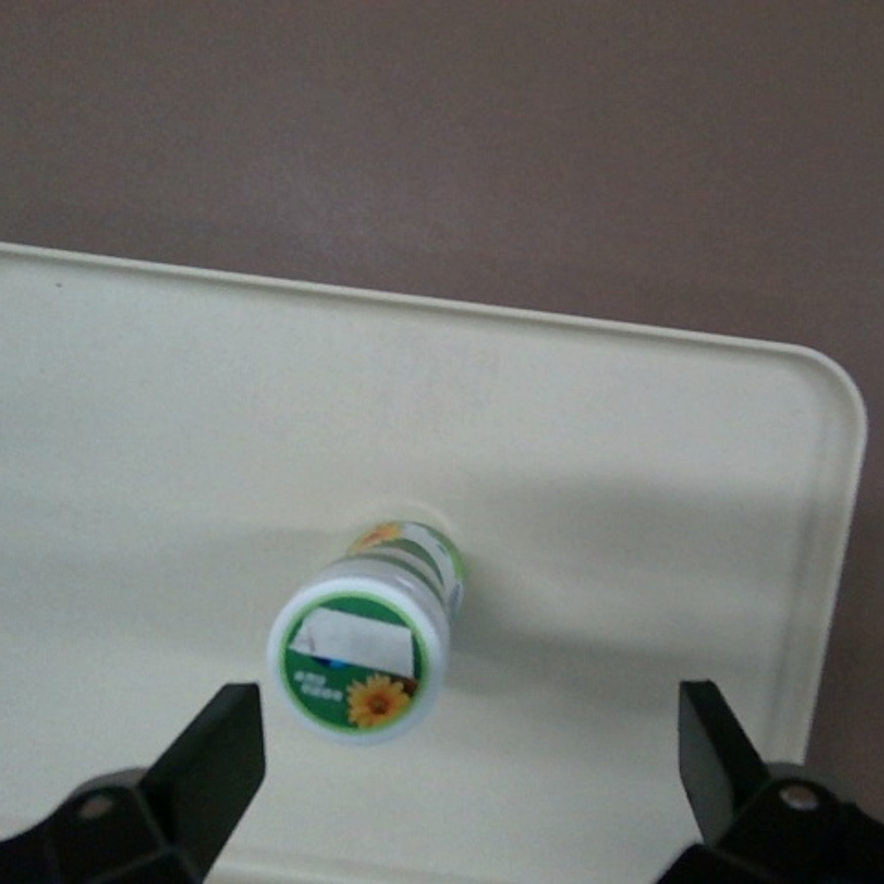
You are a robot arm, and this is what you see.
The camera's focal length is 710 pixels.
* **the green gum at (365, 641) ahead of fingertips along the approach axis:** 5.8 cm.
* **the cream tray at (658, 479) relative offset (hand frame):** Right: 6.7 cm, up: 2.0 cm and forward: 14.3 cm.
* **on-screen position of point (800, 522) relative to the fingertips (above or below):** Above.
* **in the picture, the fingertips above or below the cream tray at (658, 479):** Below.
